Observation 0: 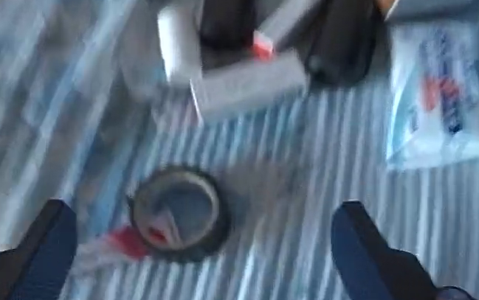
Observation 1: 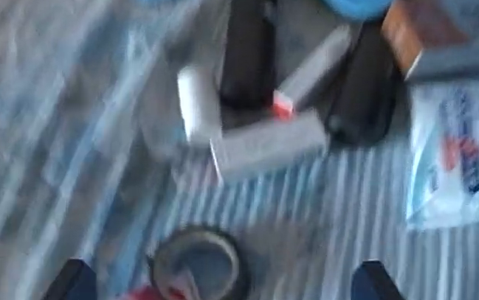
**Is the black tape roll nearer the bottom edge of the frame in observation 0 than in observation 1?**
No.

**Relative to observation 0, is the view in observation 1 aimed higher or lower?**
Higher.

